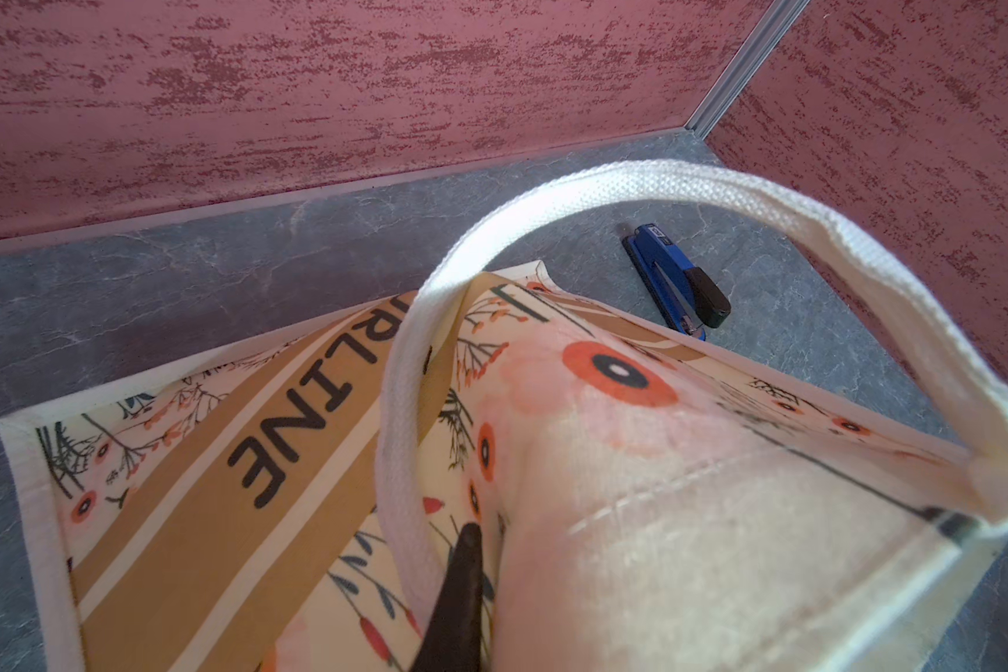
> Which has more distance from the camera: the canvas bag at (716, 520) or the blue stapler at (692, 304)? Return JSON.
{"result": "blue stapler"}
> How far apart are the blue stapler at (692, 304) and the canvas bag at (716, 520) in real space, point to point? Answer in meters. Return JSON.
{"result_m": 0.431}
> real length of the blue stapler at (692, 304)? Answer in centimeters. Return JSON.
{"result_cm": 14.1}
